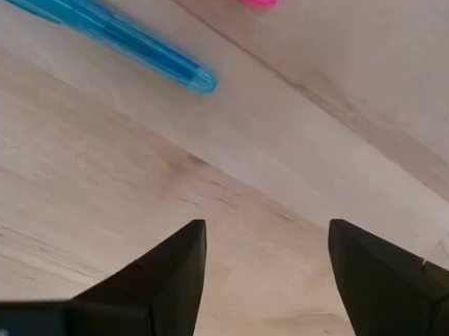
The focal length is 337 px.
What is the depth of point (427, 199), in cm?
16.7
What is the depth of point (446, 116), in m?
0.145
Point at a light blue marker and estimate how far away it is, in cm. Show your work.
Position in the image: (108, 26)
Endpoints: (98, 41), (113, 9)
Apparent span = sqrt((113 - 98)^2 + (41 - 9)^2) = 35 px
Real span ≈ 1.2 cm
Depth = focal length * real span / apparent span = 337 * 1.2 / 35 = 11.6 cm
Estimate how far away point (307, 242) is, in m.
0.173
